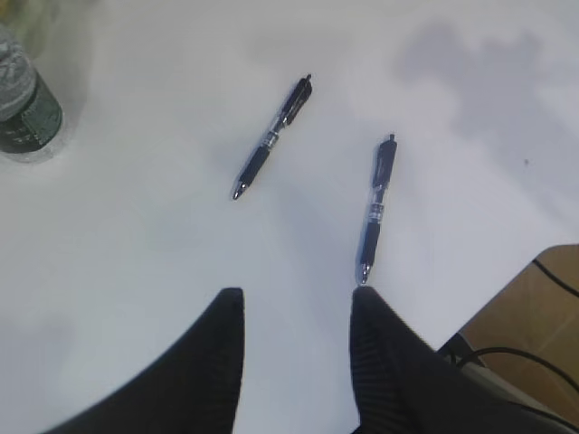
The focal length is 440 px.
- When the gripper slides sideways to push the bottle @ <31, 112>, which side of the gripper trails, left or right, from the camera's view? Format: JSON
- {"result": "right"}
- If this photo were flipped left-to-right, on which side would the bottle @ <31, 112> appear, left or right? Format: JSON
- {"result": "right"}
